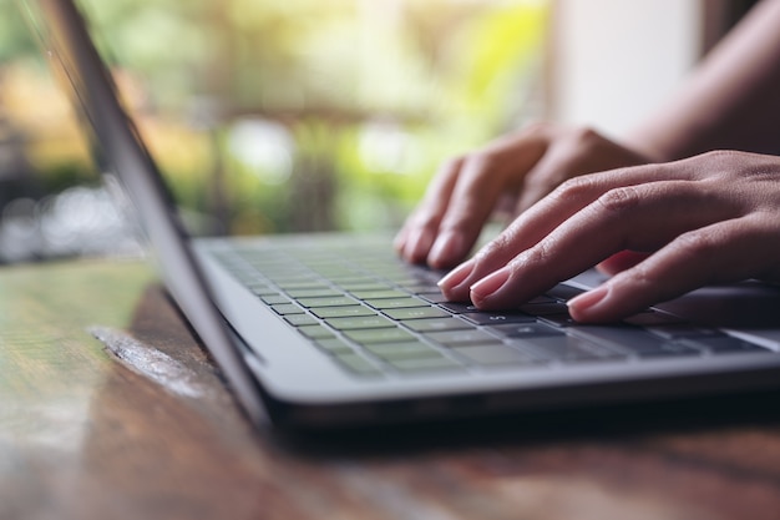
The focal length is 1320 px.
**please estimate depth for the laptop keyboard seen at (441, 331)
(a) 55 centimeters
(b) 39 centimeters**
b

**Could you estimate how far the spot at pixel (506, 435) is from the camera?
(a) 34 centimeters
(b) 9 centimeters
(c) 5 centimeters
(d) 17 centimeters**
a

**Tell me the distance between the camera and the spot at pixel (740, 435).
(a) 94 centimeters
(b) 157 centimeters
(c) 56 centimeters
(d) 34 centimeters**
d

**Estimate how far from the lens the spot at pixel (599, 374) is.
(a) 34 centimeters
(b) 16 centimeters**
a

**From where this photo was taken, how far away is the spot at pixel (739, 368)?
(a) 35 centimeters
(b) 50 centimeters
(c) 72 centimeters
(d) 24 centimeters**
a

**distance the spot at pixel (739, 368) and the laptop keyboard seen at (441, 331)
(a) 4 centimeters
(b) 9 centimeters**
b

